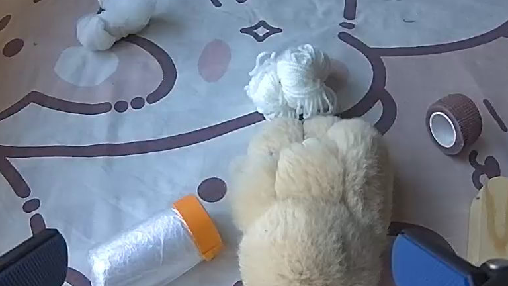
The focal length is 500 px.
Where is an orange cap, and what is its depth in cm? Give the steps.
Position in the image: (199, 228)
Edge pixels: (183, 197), (216, 255)
Span in the image = sqrt((216 - 183)^2 + (255 - 197)^2) = 67 px
True span: about 4.3 cm
Distance = focal length * true span / span in the image = 500 * 4.3 / 67 = 32.1 cm
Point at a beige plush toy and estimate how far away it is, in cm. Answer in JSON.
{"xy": [313, 219], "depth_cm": 26.2}
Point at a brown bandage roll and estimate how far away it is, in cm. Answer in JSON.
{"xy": [452, 123], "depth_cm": 34.5}
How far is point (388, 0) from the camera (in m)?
0.48
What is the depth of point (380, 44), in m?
0.44
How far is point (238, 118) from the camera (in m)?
0.40
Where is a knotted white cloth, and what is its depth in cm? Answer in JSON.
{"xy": [115, 17], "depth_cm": 43.0}
